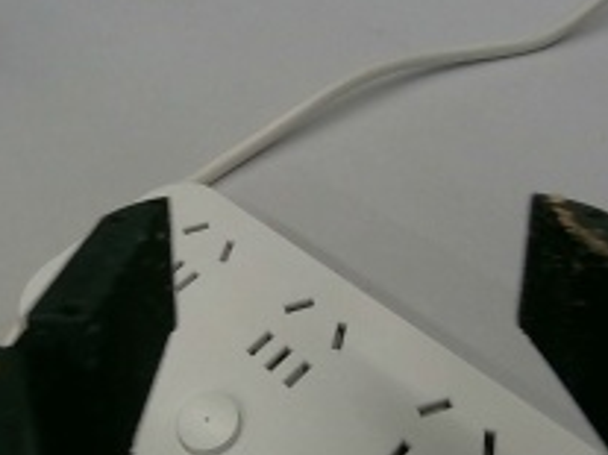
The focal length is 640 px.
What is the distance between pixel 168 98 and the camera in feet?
0.923

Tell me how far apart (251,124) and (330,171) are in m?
0.045

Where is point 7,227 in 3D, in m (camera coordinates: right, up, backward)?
(-0.111, 0.000, -0.236)

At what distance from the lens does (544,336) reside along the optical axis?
9.5cm

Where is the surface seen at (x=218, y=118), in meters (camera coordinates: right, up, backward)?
(-0.036, 0.046, -0.268)

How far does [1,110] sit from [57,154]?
5.1 cm

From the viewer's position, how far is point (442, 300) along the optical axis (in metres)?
0.197

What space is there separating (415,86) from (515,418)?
6.50 inches

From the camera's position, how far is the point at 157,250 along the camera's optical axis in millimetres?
90

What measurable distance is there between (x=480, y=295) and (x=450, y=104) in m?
0.095

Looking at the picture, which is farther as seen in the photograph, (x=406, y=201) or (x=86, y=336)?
(x=406, y=201)

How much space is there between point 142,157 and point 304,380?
14.1 centimetres

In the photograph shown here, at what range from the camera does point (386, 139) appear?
250 mm

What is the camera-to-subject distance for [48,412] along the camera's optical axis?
0.226 feet

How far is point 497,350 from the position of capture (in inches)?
7.27

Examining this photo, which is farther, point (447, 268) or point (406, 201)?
point (406, 201)

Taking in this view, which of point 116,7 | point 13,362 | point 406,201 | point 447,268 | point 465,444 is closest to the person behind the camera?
point 13,362

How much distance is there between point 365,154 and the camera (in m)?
0.245

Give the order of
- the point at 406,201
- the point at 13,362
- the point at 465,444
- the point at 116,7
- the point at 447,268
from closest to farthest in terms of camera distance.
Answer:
1. the point at 13,362
2. the point at 465,444
3. the point at 447,268
4. the point at 406,201
5. the point at 116,7

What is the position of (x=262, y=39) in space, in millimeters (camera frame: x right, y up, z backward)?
(-20, 92, -306)

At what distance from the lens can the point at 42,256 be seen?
22.4 centimetres

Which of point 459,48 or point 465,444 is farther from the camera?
point 459,48
